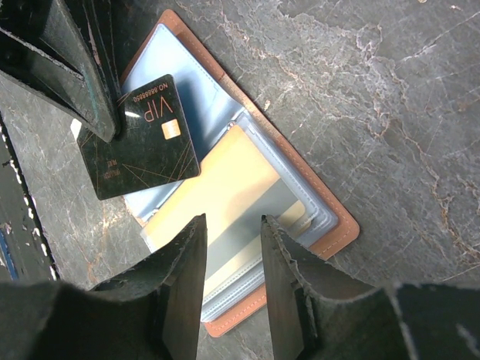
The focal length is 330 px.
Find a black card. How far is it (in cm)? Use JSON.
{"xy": [147, 159], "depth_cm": 18.6}
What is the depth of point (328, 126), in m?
0.150
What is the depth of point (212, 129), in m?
0.173
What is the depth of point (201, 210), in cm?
17.2
